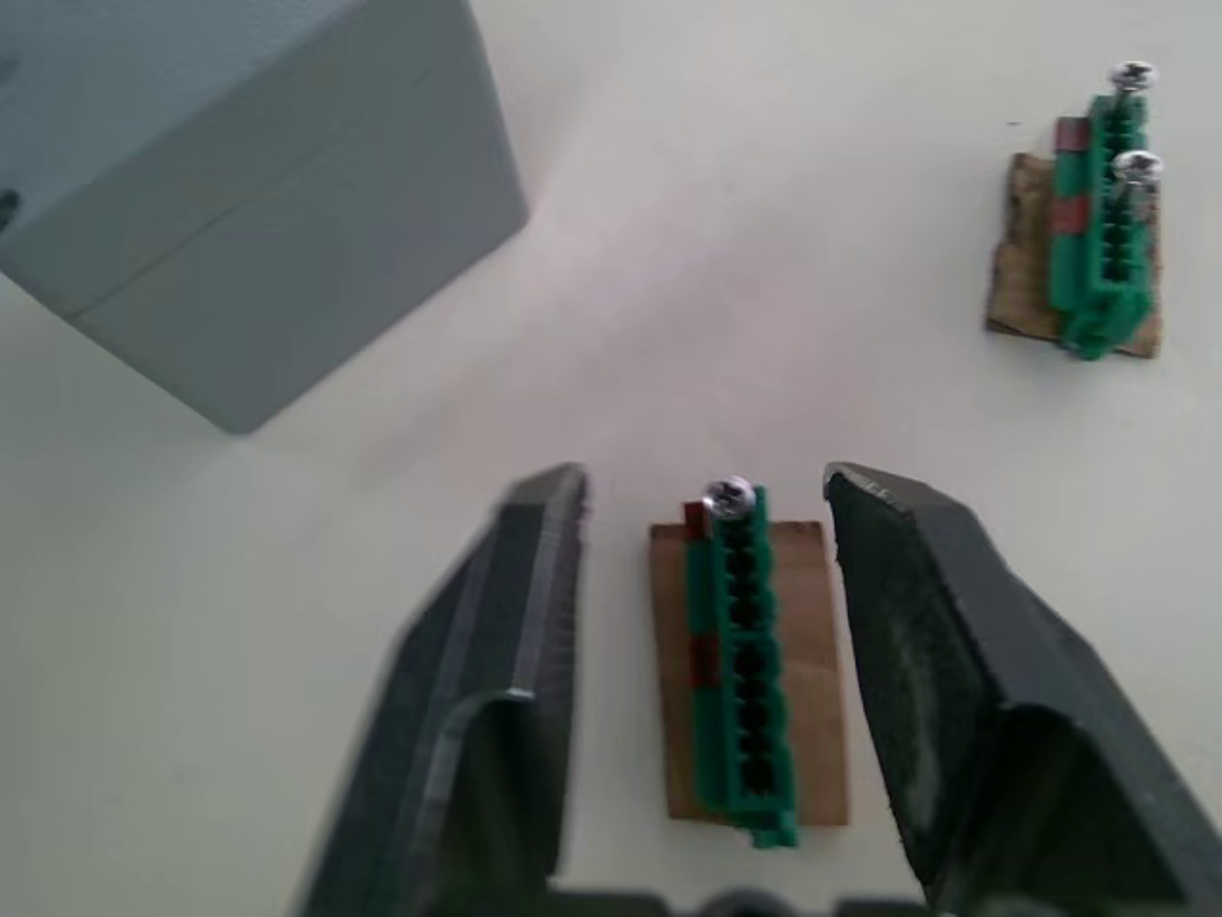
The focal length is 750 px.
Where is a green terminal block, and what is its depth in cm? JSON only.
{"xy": [745, 763], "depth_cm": 10.7}
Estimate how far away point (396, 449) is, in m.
0.149
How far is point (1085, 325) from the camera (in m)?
0.140
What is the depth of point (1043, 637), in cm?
6.3
